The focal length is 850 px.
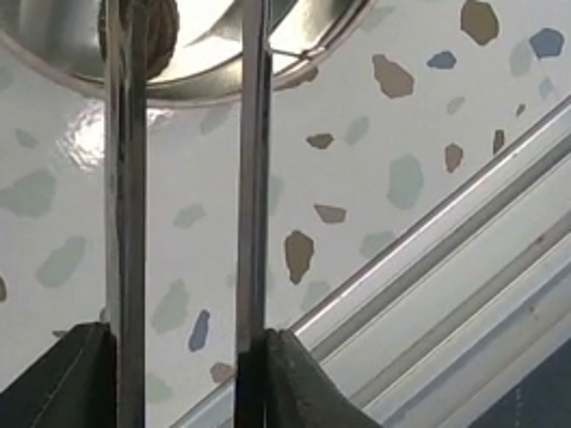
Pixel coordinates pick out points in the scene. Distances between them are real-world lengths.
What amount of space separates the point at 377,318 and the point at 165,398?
0.088 metres

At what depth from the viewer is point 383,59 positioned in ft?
1.020

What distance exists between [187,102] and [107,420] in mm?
140

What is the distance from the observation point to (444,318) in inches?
13.66

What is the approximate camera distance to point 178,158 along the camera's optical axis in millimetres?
292

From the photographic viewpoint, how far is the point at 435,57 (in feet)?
1.044

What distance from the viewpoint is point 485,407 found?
36.4cm

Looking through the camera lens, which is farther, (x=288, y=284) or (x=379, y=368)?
(x=379, y=368)

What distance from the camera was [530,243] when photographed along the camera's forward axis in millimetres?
353

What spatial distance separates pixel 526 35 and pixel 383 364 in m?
0.140

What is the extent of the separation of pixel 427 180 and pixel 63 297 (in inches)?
5.67

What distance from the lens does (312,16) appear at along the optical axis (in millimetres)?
285

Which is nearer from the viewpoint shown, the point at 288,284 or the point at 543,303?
the point at 288,284

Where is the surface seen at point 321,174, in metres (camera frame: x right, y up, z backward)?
(0.013, 0.015, -0.313)

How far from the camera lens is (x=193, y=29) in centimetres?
27.6

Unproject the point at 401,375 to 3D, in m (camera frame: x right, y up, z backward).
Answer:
(0.046, -0.065, -0.346)

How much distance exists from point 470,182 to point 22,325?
178 millimetres

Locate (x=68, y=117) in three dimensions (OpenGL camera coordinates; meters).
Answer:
(-0.072, 0.032, -0.274)

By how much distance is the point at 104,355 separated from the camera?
0.132 m

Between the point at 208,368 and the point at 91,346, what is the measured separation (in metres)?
0.194
